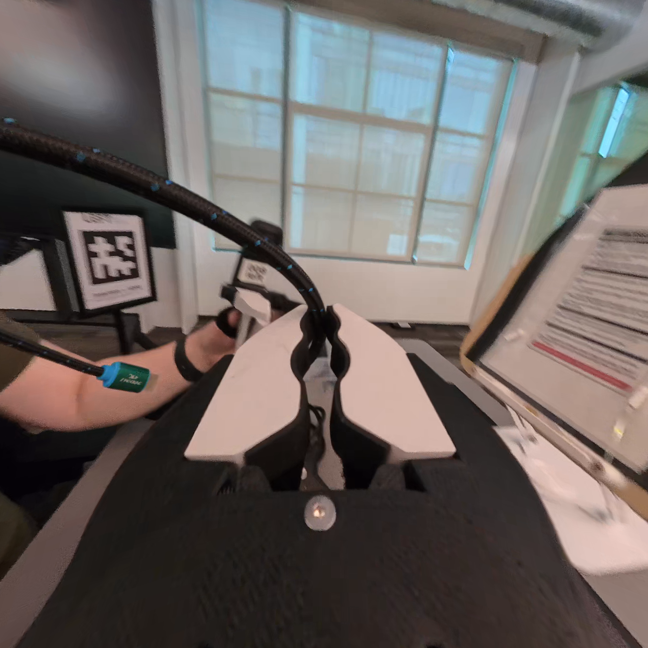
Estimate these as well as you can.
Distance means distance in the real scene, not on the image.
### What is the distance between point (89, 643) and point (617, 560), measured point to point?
528 mm or so.

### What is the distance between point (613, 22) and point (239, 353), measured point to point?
3729 mm or so.

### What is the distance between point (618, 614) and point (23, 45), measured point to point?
2147 mm or so.

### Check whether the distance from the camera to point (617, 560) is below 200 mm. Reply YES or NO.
NO

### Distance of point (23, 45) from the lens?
Roughly 1050 mm.

